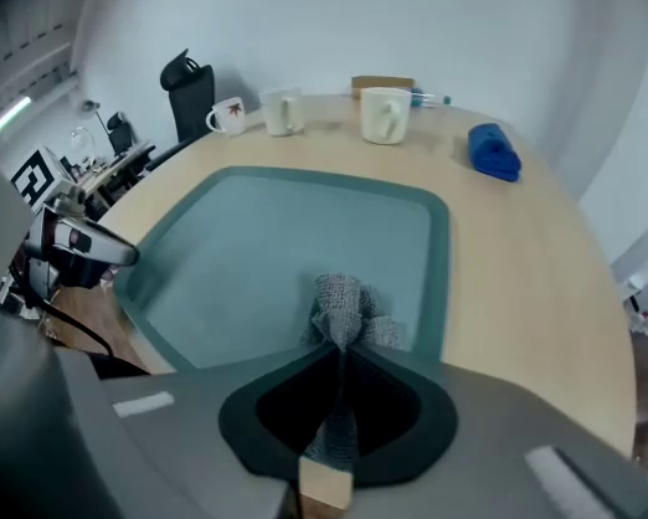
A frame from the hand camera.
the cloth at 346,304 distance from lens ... 11.5 centimetres
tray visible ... yes
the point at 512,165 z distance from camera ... 17.5 centimetres
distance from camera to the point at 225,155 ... 34.4 centimetres
